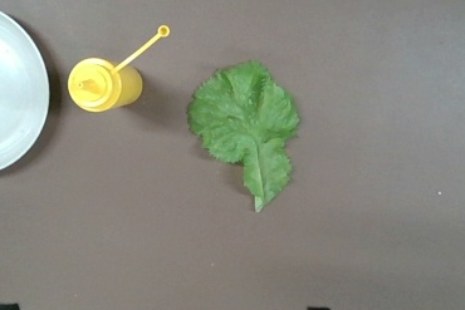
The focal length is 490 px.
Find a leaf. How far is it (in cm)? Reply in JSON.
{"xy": [244, 117], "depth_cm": 54.7}
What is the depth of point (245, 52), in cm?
55.8
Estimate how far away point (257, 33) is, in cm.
55.5
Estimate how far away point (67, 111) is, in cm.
57.2
